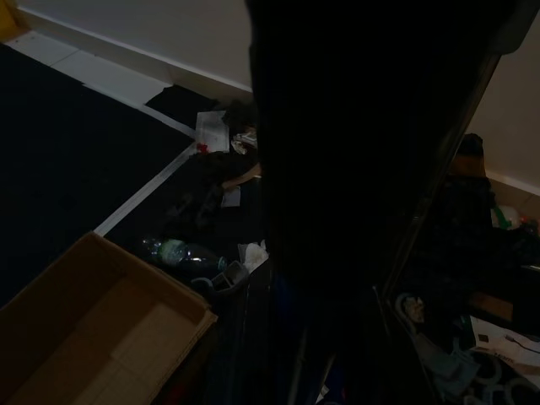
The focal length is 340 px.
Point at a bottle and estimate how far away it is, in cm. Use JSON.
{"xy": [191, 259], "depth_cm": 72.9}
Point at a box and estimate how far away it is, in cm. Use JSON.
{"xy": [98, 332], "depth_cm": 65.6}
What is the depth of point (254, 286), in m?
0.08
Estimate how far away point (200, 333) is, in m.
0.52
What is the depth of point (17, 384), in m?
0.60
